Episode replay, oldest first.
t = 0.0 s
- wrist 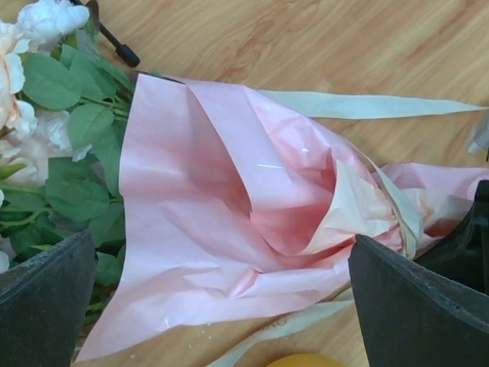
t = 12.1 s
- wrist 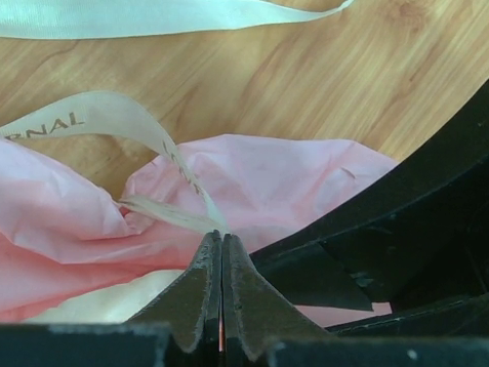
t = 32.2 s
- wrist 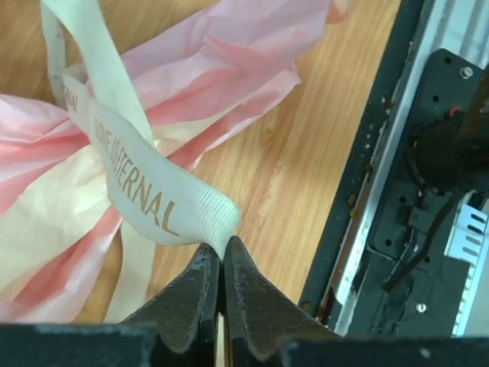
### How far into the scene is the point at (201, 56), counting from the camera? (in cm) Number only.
30.0

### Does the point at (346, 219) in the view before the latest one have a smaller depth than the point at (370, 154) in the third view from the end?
yes

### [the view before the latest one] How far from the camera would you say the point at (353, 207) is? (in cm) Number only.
14.5

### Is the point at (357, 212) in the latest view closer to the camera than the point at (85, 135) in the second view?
no

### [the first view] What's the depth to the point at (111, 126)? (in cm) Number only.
33.4

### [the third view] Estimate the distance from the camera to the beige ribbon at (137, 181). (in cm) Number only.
15.9

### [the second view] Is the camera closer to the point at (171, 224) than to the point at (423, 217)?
no

